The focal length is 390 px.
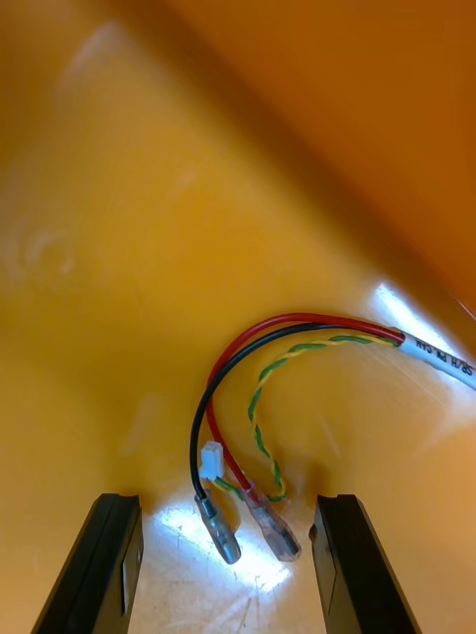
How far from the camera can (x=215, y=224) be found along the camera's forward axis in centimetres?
8.9

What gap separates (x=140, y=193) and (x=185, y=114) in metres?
0.019

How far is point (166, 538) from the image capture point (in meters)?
0.110

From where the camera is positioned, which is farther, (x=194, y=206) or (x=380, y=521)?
(x=380, y=521)

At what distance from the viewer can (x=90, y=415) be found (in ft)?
0.334

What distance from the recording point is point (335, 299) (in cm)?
9.3

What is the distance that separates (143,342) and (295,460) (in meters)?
0.051

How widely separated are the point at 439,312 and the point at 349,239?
29 millimetres

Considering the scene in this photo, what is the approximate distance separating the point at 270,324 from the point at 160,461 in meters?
0.048

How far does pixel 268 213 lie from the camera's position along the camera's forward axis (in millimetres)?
88

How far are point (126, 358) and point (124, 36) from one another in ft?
0.230

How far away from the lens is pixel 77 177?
0.283 ft

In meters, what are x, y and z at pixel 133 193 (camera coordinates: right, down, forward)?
(-0.021, -0.027, 0.087)

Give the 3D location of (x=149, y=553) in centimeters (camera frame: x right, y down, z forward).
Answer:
(-2.3, 6.8, 11.2)

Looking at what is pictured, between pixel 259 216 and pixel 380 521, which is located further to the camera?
pixel 380 521

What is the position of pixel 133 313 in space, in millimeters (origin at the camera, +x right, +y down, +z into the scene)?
(-23, -1, 95)

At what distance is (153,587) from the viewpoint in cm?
11.5

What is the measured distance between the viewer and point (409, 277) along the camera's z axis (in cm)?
9.2

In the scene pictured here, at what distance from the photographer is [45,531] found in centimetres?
11.0
